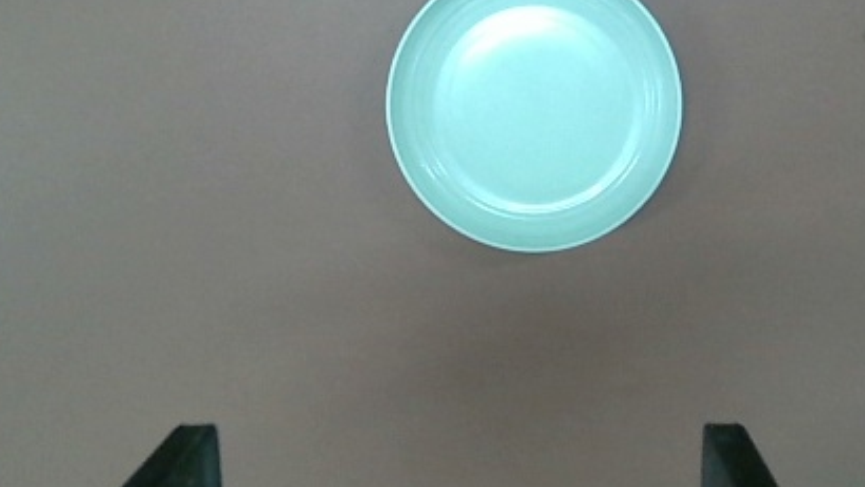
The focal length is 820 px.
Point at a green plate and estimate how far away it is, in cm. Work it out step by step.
Location: (534, 106)
Edge pixels: (400, 171), (665, 39)
Size in pixels = √((665 − 400)² + (171 − 39)²) = 296 px
Real size ≈ 19.8 cm
Depth = focal length × real size ÷ size in pixels = 820 × 19.8 ÷ 296 = 54.9 cm
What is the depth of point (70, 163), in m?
0.581
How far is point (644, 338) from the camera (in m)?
0.586
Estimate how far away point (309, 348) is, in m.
0.591
